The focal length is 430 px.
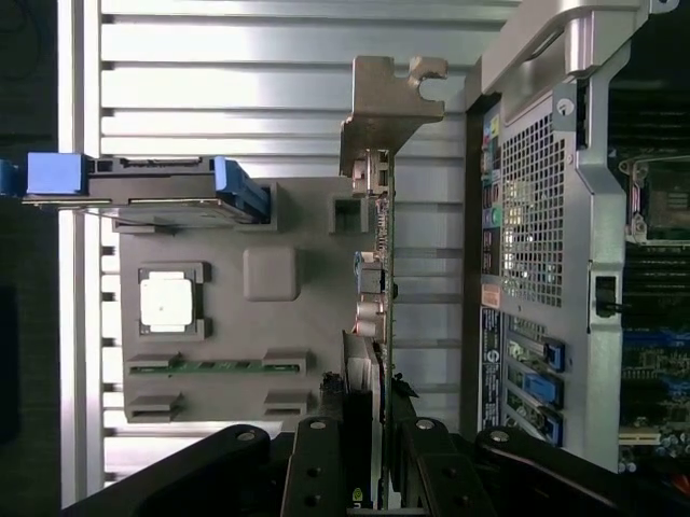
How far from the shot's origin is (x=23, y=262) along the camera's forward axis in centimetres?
121.5

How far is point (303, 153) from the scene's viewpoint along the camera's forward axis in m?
0.368

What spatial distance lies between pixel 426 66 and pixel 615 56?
0.166 metres

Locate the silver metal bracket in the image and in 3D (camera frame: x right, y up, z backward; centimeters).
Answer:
[384, 109], at (1.0, 4.0, -10.9)

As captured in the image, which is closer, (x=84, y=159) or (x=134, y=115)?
(x=84, y=159)

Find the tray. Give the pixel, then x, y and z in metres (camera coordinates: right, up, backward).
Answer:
(303, 322), at (-0.035, -0.051, -0.364)

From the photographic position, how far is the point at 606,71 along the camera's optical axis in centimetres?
21.6

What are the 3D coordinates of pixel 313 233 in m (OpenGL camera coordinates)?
(-0.026, 0.026, -0.362)

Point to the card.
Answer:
(380, 270)

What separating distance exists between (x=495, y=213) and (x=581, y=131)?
0.112 m

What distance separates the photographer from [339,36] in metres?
0.365

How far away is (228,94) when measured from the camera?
1.197ft

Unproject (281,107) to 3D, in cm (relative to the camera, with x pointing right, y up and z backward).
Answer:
(-5.4, 13.5, -36.6)

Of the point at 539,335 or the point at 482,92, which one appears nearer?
the point at 539,335

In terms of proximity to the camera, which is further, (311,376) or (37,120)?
(37,120)

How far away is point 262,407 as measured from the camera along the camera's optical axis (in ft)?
1.142

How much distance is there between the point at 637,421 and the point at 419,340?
0.194 m

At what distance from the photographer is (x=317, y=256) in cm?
36.3

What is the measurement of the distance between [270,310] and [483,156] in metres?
0.218

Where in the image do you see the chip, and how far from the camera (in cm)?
(204, 366), 34.7 cm

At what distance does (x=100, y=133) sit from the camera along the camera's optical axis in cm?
36.4
